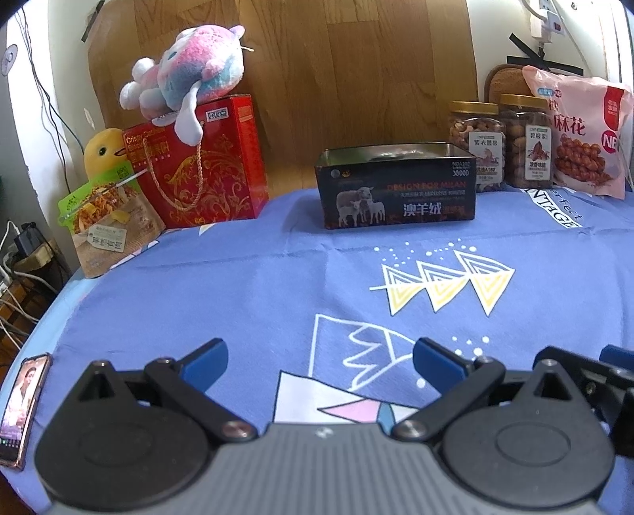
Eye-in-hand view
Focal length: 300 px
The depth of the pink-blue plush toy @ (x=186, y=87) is 0.310 metres.
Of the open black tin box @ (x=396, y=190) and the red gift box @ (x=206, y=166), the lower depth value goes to the open black tin box.
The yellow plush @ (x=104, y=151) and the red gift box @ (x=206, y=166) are 0.206 metres apart.
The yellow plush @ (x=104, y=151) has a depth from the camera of 0.367 metres.
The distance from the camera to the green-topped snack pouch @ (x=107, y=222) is 0.371 metres.
